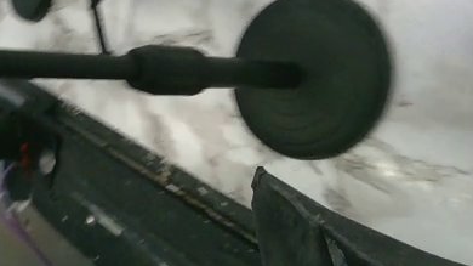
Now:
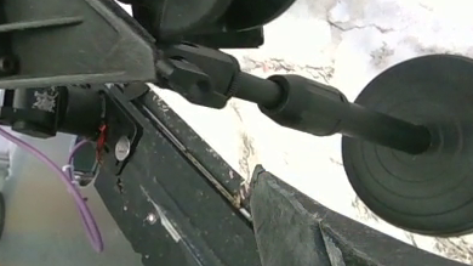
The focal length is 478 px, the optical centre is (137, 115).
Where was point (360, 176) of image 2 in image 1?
[257, 123]
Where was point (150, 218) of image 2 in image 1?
[90, 220]
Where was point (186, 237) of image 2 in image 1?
[127, 227]
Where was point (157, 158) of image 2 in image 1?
[81, 161]
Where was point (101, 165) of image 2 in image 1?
[32, 184]
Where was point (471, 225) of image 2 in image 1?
[354, 138]
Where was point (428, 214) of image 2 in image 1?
[318, 139]
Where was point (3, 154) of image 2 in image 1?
out of view
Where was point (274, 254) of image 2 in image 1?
on the gripper
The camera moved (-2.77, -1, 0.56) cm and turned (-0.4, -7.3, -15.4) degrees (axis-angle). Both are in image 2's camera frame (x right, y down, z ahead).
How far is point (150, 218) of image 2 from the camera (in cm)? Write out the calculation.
In image 1: (90, 220)
Lens distortion: small
With the camera's turn undone = (90, 220) rotated by (0.4, 7.3, 15.4) degrees = (125, 208)
Shift in x = 125 - 150 = -25 px
Pixels from centre = 125 - 137 = -12 px
Depth = (focal length × move right - pixels from centre × move ahead) / shift = (478 × (-2.77) - (-12) × 0.56) / (-25) = (-1324.06 - (-6.72)) / (-25) = -1317.34 / (-25) = 52.7 cm
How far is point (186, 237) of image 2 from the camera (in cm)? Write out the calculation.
In image 1: (127, 227)
Lens distortion: small
With the camera's turn undone = (127, 227) rotated by (0.4, 7.3, 15.4) degrees = (158, 225)
Shift in x = 158 - 186 = -28 px
Pixels from centre = 158 - 137 = 21 px
Depth = (focal length × move right - pixels from centre × move ahead) / shift = (478 × (-2.77) - 21 × 0.56) / (-28) = (-1324.06 - 11.76) / (-28) = -1335.82 / (-28) = 47.7 cm
